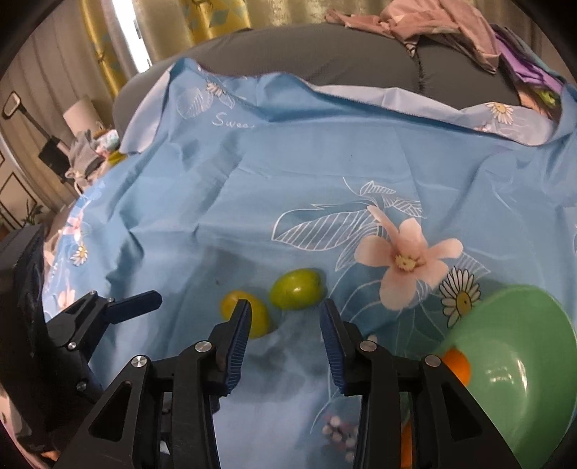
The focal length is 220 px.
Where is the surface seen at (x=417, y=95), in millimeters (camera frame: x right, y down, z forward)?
(233, -272, 278)

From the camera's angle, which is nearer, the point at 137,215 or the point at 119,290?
the point at 119,290

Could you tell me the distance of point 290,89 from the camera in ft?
1.049

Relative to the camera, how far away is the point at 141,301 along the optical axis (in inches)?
6.12

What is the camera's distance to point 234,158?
0.310 meters

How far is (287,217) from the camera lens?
0.205 m

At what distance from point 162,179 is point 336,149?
287 millimetres

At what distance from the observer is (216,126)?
1.266ft

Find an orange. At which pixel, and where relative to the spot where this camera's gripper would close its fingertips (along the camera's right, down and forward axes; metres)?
[458, 366], offset (0.117, 0.045, -0.027)

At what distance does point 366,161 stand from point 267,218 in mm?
168

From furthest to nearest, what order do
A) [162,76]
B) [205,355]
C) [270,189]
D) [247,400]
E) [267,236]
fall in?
[162,76]
[270,189]
[267,236]
[247,400]
[205,355]

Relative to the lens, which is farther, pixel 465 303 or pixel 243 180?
pixel 243 180

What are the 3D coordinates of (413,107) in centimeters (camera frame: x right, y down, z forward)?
(22.7, -25.2, 29.4)

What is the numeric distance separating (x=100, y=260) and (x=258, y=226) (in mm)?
226

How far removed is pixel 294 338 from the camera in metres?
0.175

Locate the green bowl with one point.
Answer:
[522,346]

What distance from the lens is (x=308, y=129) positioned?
0.345 metres

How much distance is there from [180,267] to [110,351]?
141 millimetres

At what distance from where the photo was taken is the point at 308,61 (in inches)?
11.91
